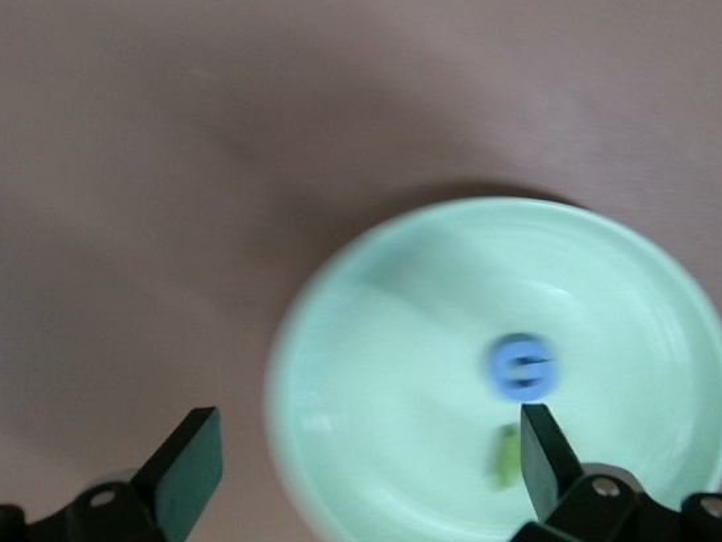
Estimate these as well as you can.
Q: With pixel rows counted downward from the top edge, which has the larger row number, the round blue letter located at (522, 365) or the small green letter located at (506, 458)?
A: the small green letter
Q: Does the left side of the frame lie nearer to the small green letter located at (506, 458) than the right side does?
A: no
